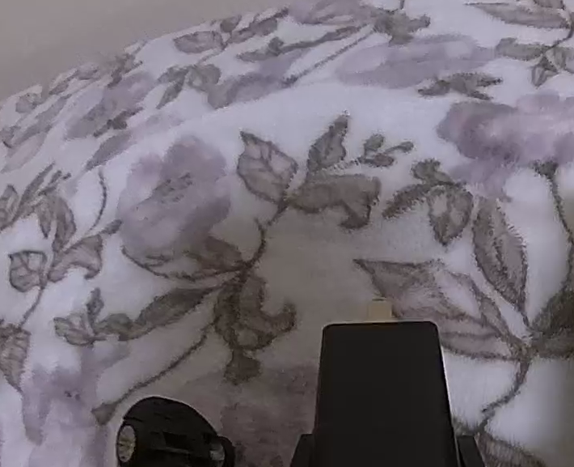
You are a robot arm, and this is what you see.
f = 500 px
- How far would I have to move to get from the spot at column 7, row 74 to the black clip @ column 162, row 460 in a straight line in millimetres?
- I get 510 mm.
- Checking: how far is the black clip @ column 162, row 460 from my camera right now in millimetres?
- Approximately 122 mm.
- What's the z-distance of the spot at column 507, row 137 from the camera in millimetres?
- About 179 mm.
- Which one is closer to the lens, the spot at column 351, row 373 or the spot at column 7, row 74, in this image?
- The spot at column 351, row 373 is nearer the lens.
